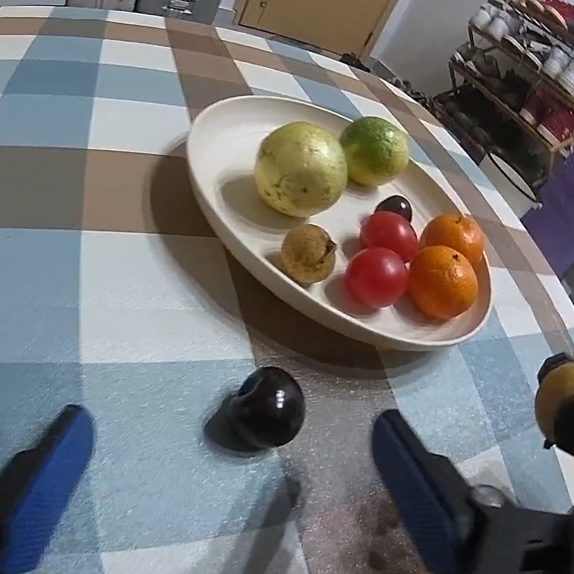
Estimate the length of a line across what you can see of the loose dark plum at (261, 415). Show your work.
Real span ≈ 2.6 cm
Endpoints: (240, 437), (296, 381)
Apparent span = √((296 − 240)² + (437 − 381)²) = 79 px
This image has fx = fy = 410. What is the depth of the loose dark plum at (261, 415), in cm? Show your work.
Depth = focal length × real span ÷ apparent span = 410 × 2.6 ÷ 79 = 13.5 cm
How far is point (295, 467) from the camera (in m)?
0.137
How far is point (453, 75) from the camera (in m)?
1.475
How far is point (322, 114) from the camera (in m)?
0.269
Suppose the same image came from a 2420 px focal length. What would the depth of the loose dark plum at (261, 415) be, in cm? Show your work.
Depth = focal length × real span ÷ apparent span = 2420 × 2.6 ÷ 79 = 79.6 cm
